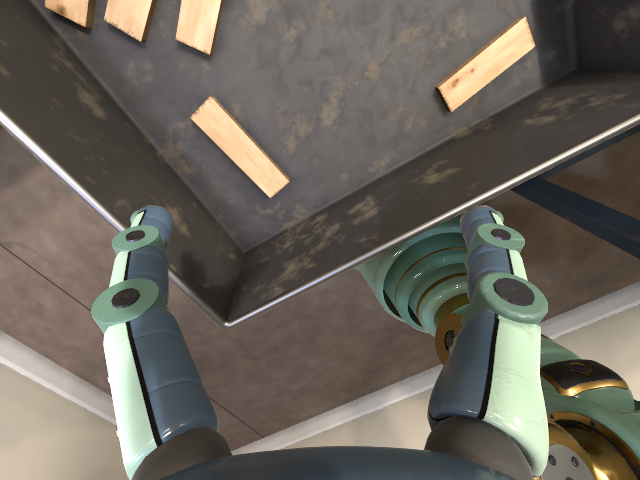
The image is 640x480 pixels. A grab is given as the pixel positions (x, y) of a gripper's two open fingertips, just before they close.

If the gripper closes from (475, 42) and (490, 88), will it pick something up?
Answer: Yes

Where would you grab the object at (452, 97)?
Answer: [[472, 46], [490, 86]]

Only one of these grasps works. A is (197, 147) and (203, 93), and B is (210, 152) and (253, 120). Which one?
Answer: B

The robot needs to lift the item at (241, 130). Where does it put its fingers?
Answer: [[229, 163], [259, 135]]

